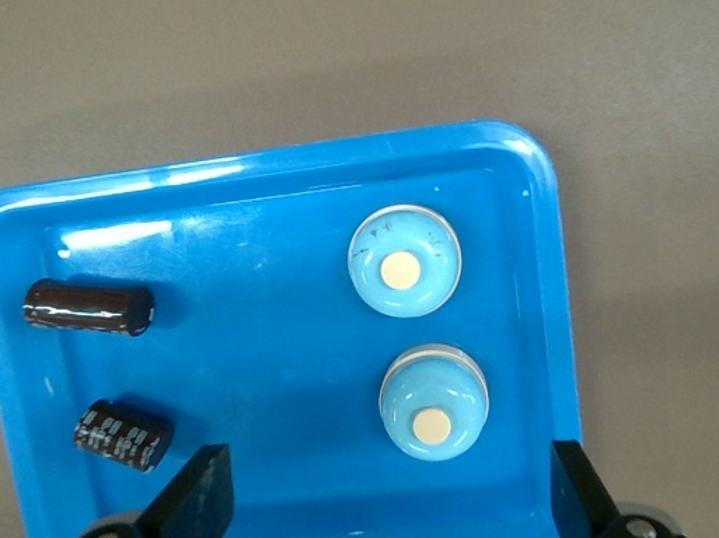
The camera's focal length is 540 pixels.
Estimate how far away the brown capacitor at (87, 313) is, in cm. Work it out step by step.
Physical size ≈ 2.3 cm
Edge pixels: (86, 328), (90, 288)
Apparent size = √((90 - 86)² + (328 - 288)²) = 40 px
Distance from the camera = focal length × physical size / apparent size = 540 × 2.3 / 40 = 31.1 cm
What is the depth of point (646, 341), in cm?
31.6
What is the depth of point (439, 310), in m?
0.319
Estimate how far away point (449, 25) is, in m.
0.301
